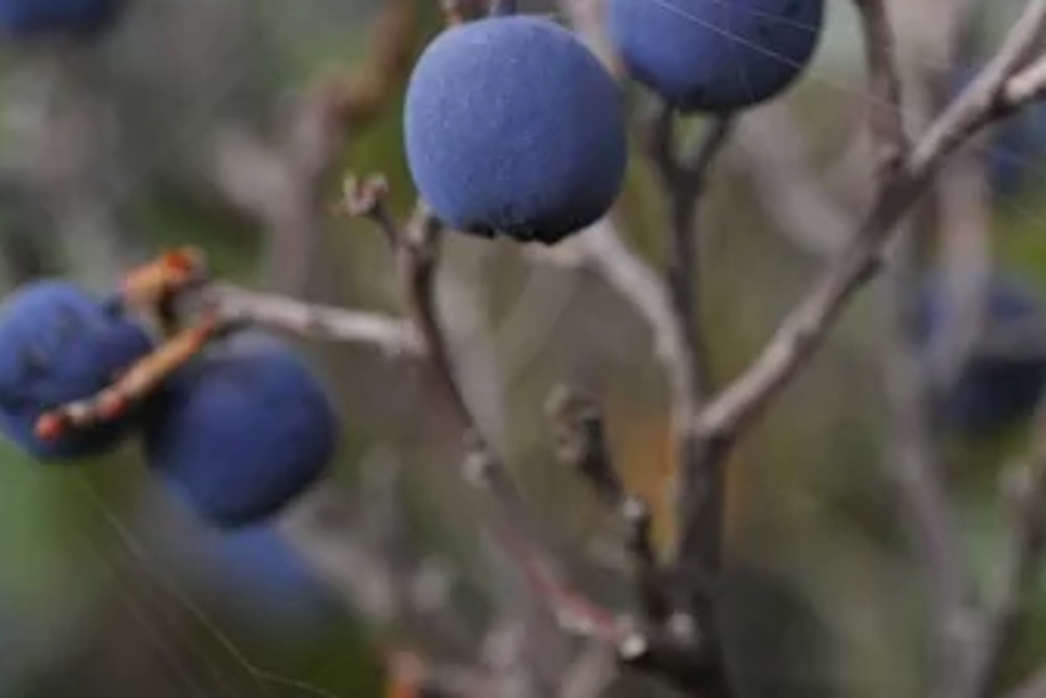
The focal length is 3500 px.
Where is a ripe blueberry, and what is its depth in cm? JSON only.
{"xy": [516, 131], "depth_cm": 14.3}
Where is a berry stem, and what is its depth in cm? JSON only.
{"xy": [131, 383], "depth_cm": 16.4}
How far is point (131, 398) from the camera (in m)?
0.16
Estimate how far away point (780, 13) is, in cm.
15.3
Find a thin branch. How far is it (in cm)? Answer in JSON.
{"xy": [932, 150], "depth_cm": 15.6}
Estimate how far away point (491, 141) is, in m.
0.14
